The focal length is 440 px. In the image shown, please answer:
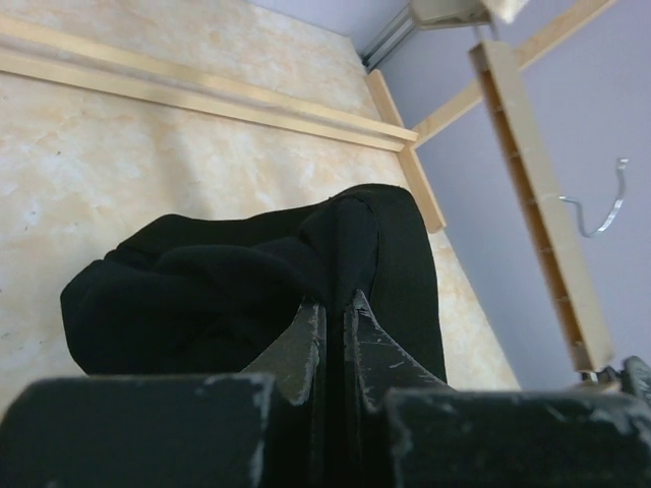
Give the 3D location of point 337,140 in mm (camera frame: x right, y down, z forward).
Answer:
(15, -131, 559)

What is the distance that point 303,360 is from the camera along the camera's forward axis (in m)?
0.09

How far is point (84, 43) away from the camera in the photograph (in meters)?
0.33

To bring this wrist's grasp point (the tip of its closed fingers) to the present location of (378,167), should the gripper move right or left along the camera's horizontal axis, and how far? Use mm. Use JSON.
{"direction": "right", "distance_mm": 68}

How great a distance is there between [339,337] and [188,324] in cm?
6.2

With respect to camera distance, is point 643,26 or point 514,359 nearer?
point 643,26

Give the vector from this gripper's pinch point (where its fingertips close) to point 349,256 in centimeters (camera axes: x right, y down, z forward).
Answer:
(0.3, -1.5, -0.9)

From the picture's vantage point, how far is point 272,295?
0.445 feet

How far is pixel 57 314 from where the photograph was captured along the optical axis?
27.8 centimetres

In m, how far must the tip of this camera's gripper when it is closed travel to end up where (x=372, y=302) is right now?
0.01

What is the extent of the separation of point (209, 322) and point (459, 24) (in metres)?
0.21

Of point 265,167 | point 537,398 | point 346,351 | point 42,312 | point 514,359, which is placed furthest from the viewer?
point 514,359

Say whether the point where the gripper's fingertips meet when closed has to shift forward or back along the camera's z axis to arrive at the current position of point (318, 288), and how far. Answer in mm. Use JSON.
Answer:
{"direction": "back", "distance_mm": 19}

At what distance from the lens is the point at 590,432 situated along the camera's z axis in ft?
0.10

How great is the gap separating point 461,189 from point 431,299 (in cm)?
54.8

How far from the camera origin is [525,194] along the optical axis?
0.770ft

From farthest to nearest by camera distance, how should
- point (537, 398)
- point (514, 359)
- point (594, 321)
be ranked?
1. point (514, 359)
2. point (594, 321)
3. point (537, 398)

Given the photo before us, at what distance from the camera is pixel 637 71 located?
1.659ft

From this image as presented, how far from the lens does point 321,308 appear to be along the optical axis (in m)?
0.12

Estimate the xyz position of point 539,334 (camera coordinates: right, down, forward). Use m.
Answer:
(0.308, 0.131, 0.620)

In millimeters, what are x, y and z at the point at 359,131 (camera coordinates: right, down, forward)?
(44, -145, 566)

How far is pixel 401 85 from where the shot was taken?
737mm

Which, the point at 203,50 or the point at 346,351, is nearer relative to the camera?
the point at 346,351

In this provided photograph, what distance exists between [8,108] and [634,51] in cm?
63.6

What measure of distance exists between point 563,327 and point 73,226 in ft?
1.04

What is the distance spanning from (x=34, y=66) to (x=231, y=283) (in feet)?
0.99

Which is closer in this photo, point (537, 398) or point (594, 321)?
point (537, 398)
